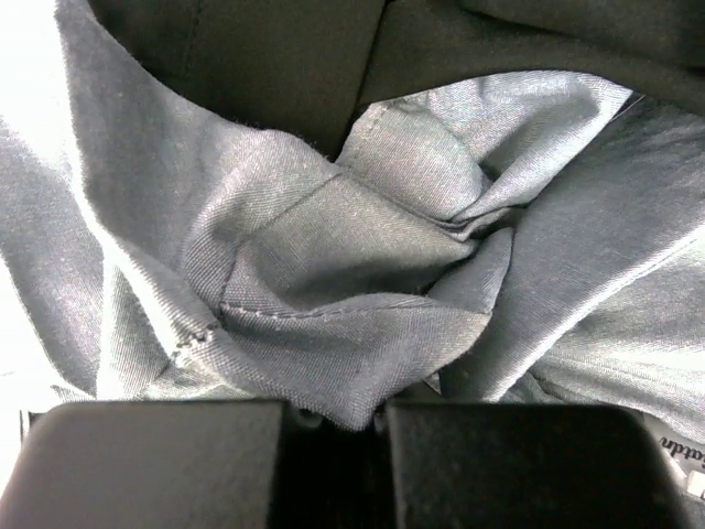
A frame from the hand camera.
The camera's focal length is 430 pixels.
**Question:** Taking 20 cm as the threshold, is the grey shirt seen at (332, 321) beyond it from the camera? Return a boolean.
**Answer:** False

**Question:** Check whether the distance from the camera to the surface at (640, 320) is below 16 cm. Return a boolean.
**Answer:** True

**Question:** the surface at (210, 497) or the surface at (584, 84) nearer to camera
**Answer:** The surface at (210, 497).

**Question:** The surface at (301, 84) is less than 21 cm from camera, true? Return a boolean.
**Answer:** True

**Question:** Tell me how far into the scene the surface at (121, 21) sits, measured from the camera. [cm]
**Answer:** Approximately 12.2 cm.

